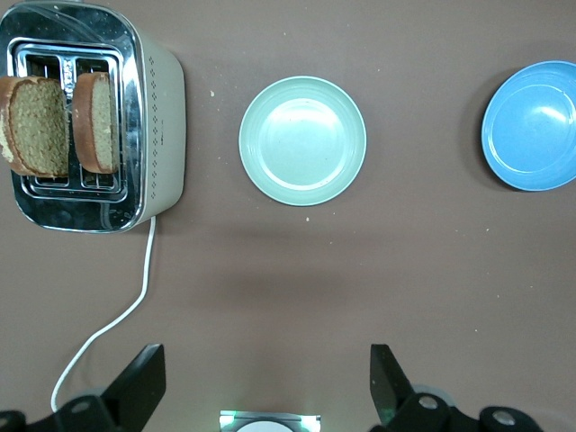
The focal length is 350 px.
(1) how far r the fingers from the toaster at [63, 40]
I need it in millimetres. No need to be exact. Don't use digits.
Solution: three hundred ninety-one millimetres
(2) What left-right and up-down translation of the end effector aligns it with the bread slice at [32, 101], leaving depth alone in millimetres? No need to be exact. Don't use digits.
Solution: left: two hundred fifty-six millimetres, up: one hundred sixty-seven millimetres
(3) Give me the range from the camera to the bread slice at [32, 101]. I need it in millimetres. No need to be exact. Don't use digits.
Solution: three hundred fifty-seven millimetres
